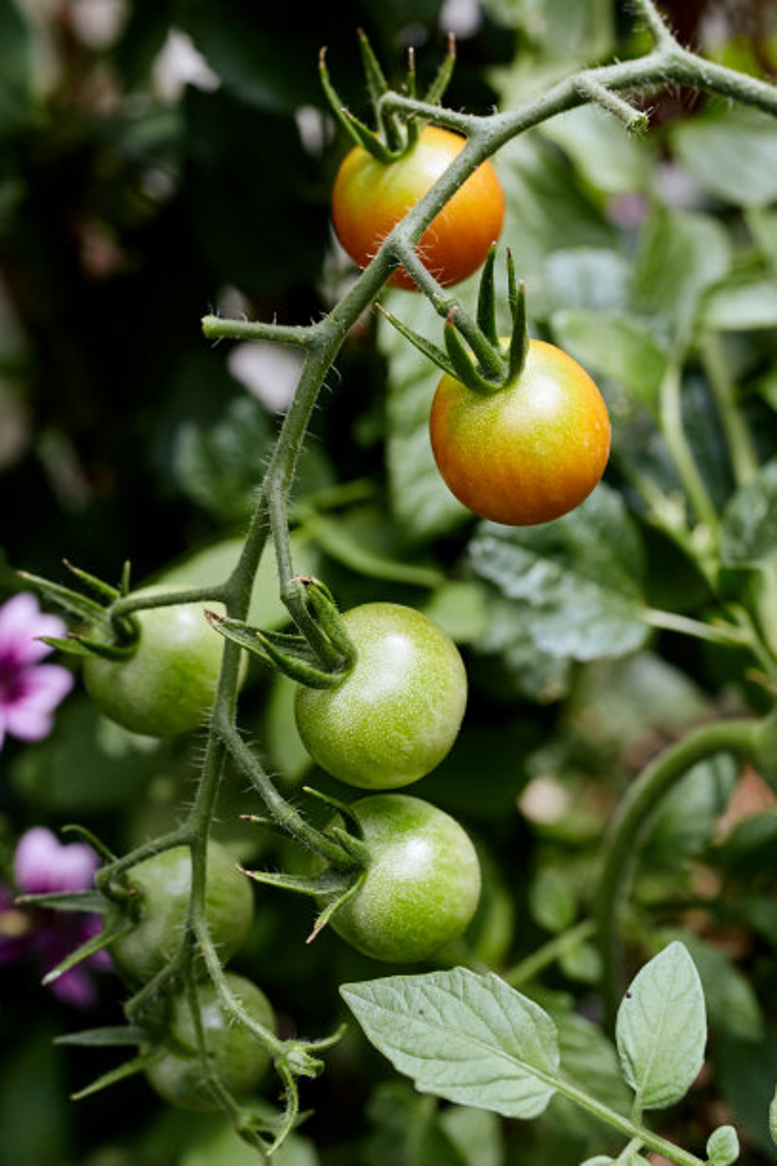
(1) How long is the serrated green leaf at pixel (461, 1037), measured along its longest visible side? Round it.
Solution: Around 3 cm
(2) In this picture, how far from the camera is the cluster of tomatoes at pixel (389, 667)? Round it.
Solution: Around 28 cm
(3) Please tell me the depth of the serrated green leaf at pixel (461, 1037) as seen from the camera. Round it.
Solution: Around 27 cm
(4) Tell me how far into the scene the ripening orange tomato at pixel (522, 441) sits, measured from the camera. Round it.
Solution: Around 27 cm
(5) To pick up the serrated green leaf at pixel (461, 1037), how wide is it across? Round it.
Solution: Around 2 cm
(6) How far is the background leaf at pixel (663, 1029) from me, looking through this camera? Round it.
Solution: Around 28 cm
(7) I'm about to grab the ripening orange tomato at pixel (522, 441). How wide is it? Round it.
Solution: Around 3 cm
